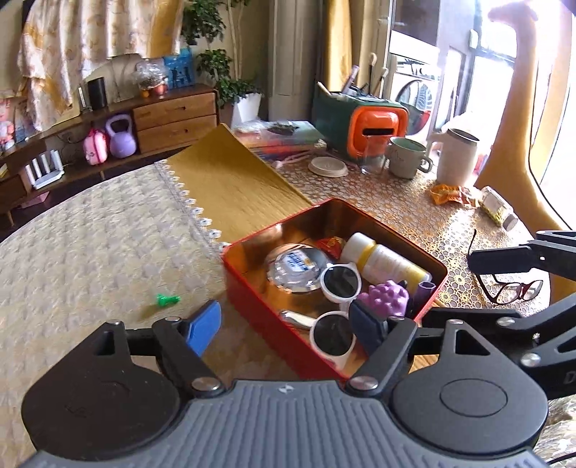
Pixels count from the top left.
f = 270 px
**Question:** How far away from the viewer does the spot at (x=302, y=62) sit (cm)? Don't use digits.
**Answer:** One hundred forty-three centimetres.

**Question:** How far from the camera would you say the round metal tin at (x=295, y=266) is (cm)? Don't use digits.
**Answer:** Twenty-seven centimetres.

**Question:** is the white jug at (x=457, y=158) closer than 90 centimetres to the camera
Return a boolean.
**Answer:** True

